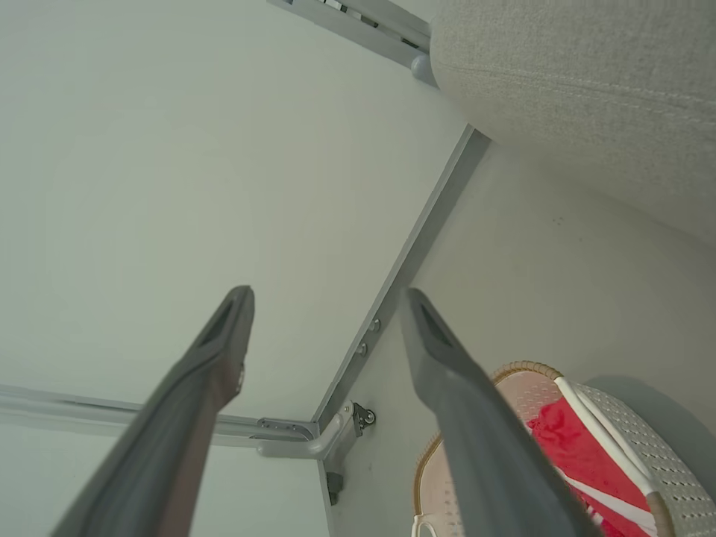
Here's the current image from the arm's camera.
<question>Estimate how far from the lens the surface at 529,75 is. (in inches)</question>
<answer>approximately 10.3in</answer>
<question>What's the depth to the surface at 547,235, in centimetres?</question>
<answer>approximately 60.3cm</answer>
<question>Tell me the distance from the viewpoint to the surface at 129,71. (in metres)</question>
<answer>approximately 0.541m</answer>
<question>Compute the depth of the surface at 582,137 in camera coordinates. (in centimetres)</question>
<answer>approximately 24.3cm</answer>
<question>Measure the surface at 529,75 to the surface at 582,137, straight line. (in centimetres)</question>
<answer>approximately 5.8cm</answer>
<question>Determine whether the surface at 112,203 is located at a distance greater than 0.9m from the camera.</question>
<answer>no</answer>
